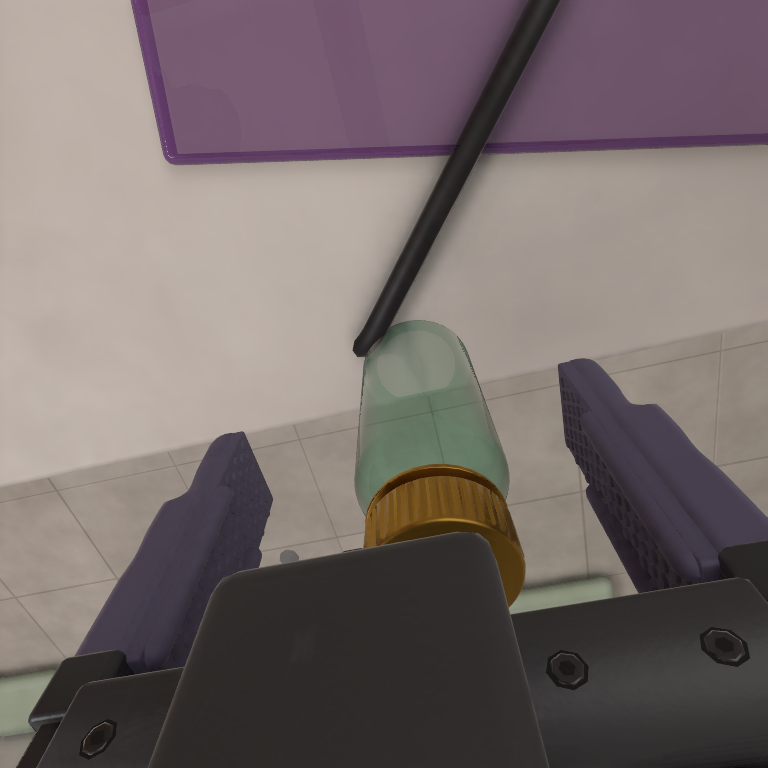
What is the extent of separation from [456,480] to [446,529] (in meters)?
0.015

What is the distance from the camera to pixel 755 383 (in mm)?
1070

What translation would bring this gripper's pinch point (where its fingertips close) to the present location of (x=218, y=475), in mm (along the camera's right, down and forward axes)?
(-51, 9, -21)

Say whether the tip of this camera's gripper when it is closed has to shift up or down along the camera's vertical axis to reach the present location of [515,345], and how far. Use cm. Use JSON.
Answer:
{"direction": "up", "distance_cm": 3.3}

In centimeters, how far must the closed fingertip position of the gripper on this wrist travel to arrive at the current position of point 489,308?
8.8

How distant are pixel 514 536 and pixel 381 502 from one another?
34mm

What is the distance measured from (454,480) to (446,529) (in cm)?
1.5

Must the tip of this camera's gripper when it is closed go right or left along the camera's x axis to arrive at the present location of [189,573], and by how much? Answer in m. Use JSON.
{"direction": "left", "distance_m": 0.047}

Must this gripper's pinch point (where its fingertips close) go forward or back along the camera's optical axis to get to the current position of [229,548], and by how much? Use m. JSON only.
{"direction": "back", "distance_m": 0.026}

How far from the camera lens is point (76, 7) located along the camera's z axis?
170mm

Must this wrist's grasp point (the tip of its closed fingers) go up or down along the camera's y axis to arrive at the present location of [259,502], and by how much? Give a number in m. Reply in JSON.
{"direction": "down", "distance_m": 0.020}

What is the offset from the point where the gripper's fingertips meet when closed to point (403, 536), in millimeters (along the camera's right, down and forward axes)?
(-2, 19, -40)

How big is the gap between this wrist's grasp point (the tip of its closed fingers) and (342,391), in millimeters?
85

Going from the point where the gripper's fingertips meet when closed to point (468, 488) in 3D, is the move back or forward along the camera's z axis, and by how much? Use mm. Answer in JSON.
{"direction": "back", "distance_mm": 32}

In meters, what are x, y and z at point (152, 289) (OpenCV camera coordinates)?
(-0.098, -0.040, 0.215)

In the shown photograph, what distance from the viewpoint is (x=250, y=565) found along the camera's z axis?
136 mm

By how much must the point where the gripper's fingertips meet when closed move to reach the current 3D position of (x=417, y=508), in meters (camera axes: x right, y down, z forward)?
(0.001, 0.013, -0.038)

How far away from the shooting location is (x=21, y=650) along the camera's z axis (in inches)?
57.77

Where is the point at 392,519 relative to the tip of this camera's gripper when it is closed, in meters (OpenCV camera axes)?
(-0.005, 0.017, -0.035)

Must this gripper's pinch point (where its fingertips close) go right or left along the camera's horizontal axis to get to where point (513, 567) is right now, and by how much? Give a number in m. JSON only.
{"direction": "right", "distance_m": 0.024}
